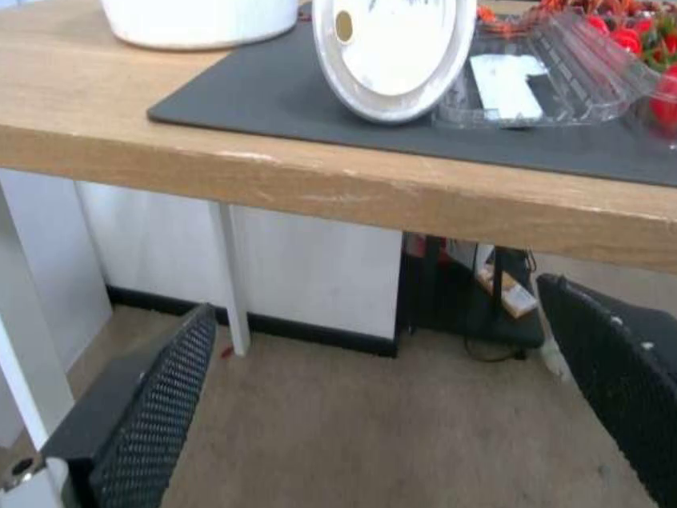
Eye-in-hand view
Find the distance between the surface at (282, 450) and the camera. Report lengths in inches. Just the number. 35.8
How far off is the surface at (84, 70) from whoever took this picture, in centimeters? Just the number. 32.4
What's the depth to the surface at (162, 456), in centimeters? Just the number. 8.7
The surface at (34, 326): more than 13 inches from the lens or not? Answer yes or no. yes
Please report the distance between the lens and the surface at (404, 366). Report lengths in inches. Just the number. 42.8
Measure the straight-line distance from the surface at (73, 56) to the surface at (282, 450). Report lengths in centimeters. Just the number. 74.4
